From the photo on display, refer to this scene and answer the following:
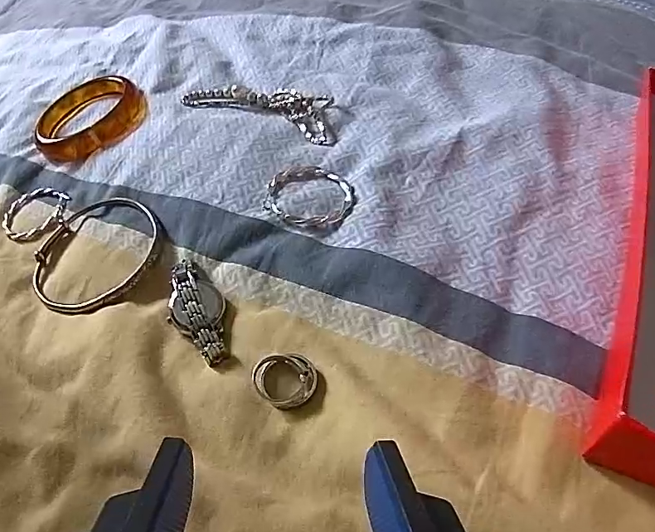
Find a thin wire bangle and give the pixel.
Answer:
(96, 254)

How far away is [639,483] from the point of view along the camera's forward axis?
0.456ft

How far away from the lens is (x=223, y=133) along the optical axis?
0.865ft

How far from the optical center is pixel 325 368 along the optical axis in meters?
0.180

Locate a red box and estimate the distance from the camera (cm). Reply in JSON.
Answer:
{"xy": [633, 338], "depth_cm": 13.5}

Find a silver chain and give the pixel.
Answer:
(267, 102)

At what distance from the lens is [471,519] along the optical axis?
14.0 centimetres

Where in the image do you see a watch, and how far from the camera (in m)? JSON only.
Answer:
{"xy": [197, 308], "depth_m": 0.197}

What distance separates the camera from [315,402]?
172mm

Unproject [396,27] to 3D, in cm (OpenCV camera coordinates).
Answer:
(4.9, -16.0, 31.4)

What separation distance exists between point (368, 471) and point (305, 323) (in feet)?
0.287

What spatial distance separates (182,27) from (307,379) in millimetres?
309

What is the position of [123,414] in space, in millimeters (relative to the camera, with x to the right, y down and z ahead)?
(-73, 53, 168)

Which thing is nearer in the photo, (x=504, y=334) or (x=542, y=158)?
(x=504, y=334)

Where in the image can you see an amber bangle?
[91, 118]

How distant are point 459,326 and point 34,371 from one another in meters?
0.172

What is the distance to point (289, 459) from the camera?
0.526 ft

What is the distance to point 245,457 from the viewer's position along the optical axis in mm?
161

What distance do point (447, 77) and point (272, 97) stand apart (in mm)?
102

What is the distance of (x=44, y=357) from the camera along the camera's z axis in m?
0.188

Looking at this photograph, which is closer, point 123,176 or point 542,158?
point 542,158

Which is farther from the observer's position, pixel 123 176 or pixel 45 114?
pixel 45 114
